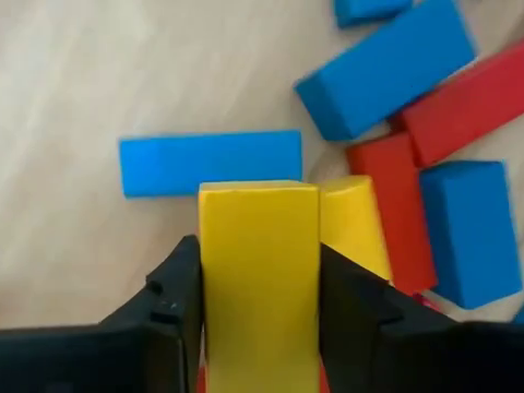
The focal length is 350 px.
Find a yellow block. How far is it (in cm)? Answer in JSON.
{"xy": [258, 214], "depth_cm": 8.5}
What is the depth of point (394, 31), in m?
0.135
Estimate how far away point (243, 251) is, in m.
0.086
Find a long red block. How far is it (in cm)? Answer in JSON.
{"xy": [379, 157], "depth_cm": 15.2}
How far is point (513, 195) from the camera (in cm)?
18.2
